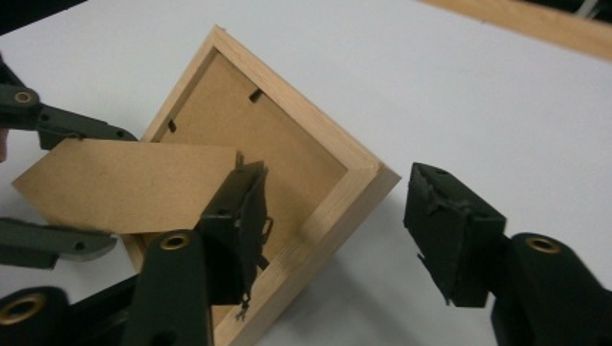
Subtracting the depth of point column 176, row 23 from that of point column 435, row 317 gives -7.3 inches.
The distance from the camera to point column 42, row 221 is 8.0 inches.
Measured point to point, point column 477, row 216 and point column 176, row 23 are 14.4 inches apart.
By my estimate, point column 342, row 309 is 6.3 inches from the camera.
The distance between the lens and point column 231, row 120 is 5.7 inches.
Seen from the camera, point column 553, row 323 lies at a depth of 1.9 inches.
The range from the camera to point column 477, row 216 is 2.7 inches.
